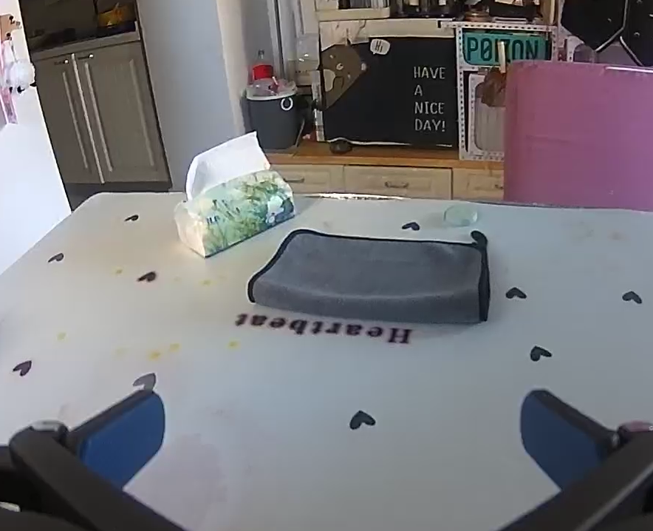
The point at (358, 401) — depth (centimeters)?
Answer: Close to 55.6 centimeters.
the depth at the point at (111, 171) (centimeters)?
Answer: That's 288.7 centimeters.
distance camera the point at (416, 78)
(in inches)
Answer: About 87.4 inches.
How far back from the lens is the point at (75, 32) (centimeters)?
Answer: Roughly 267.3 centimeters from the viewpoint.
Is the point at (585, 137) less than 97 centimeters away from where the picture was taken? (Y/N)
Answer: N
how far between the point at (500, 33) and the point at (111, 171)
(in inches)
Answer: The distance is about 84.2 inches.
